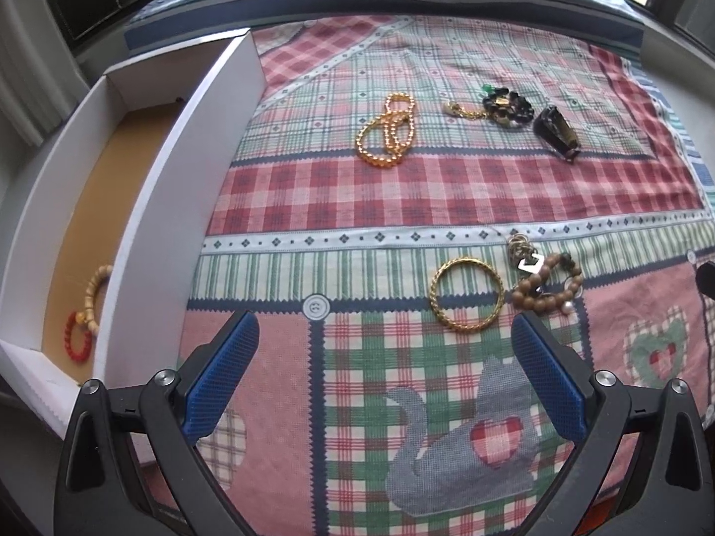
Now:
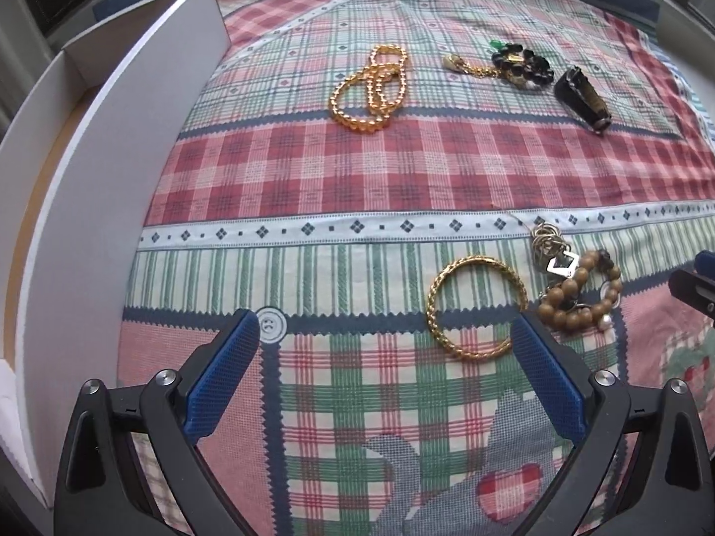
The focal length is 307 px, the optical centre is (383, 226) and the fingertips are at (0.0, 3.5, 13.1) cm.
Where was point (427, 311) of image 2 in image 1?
[430, 295]
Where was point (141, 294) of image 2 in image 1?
[206, 288]
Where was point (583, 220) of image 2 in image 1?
[550, 231]
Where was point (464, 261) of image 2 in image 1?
[456, 261]
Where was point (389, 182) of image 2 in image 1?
[402, 205]
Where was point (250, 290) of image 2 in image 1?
[301, 282]
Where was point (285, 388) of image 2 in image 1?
[327, 353]
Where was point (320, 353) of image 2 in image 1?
[354, 325]
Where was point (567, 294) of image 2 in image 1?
[533, 284]
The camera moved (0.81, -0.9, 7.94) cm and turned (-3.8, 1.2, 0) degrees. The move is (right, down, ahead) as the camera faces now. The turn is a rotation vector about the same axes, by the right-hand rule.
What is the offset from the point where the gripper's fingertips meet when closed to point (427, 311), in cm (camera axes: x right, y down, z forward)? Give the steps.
Match in image 1: (430, 295)
Lens distortion: small
With the camera's turn undone = (430, 295) rotated by (3.8, -1.2, 0) degrees = (423, 274)
Shift in y = 274 - 311 = -37 px
Pixels from centre = 274 - 226 = 48 px
Depth = (focal length * move down - pixels from centre * move ahead) / shift = (307 * (-0.9) - 48 * 7.94) / (-37) = (-276.3 - 381.12) / (-37) = -657.42 / (-37) = 17.8 cm
Right of the camera ≈ 2.7 cm
Down from the camera ≈ 5.1 cm
Offset = (right, down, depth) - fingertips = (2.7, 5.1, 17.8) - (0.0, 3.5, 13.1) = (2.7, 1.6, 4.7) cm
Is that point where the fingertips would close? no
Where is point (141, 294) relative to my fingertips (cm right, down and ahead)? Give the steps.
Match in image 1: (206, 288)
Lens distortion: too large to triangulate
Estimated depth ≈ 17.4 cm
Right of the camera ≈ -18.3 cm
Down from the camera ≈ 5.2 cm
Offset = (right, down, depth) - fingertips = (-18.3, 5.2, 17.4) - (0.0, 3.5, 13.1) = (-18.3, 1.7, 4.3) cm
Is that point where the fingertips would close? no
